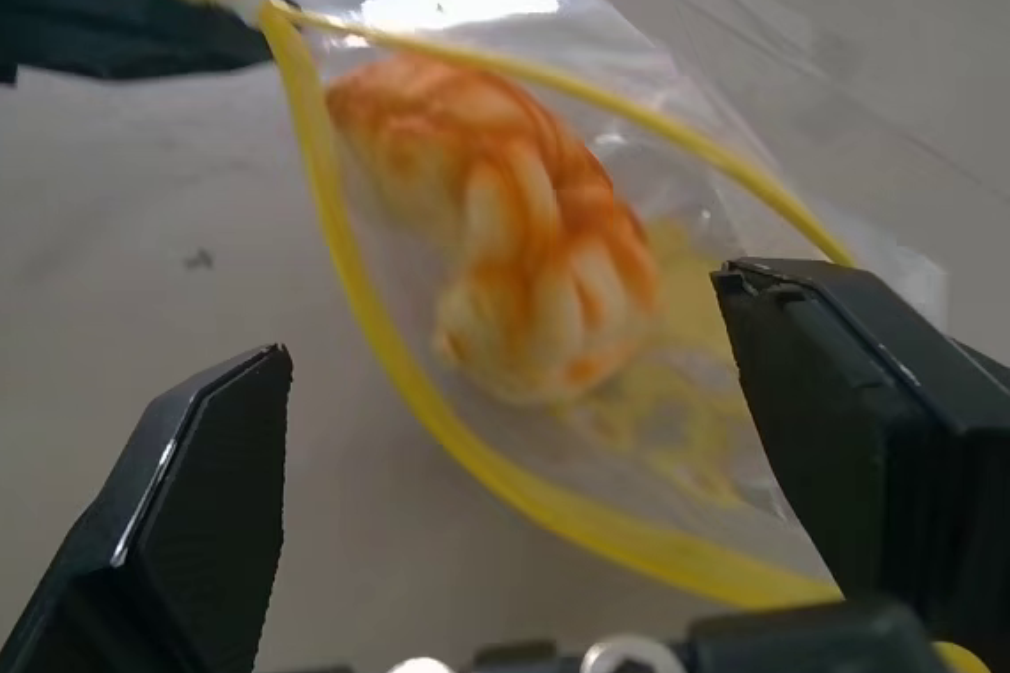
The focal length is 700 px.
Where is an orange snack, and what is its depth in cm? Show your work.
Location: (546, 301)
Edges: (435, 59), (585, 389)
Span in the image = √((585 − 435)² + (389 − 59)²) = 362 px
Actual span ≈ 7.5 cm
Depth = focal length × actual span ÷ span in the image = 700 × 7.5 ÷ 362 = 14.5 cm
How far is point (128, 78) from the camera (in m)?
0.148
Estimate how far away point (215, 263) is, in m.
0.211
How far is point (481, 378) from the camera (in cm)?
14.8
